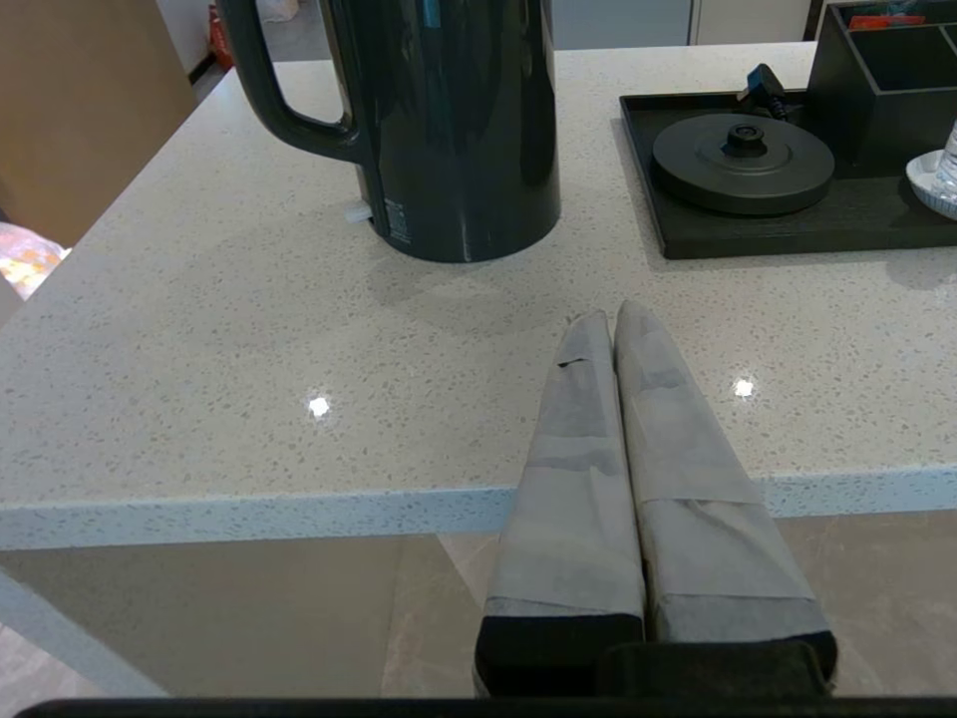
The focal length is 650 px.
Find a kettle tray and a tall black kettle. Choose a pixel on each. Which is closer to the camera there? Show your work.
Kettle tray: pixel (870, 234), depth ≈ 43.8 cm
Tall black kettle: pixel (457, 120), depth ≈ 38.8 cm
Comparison: 38.8 < 43.8
Answer: tall black kettle
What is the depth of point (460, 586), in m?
1.227
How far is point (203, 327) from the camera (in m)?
0.411
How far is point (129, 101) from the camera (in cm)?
239.8
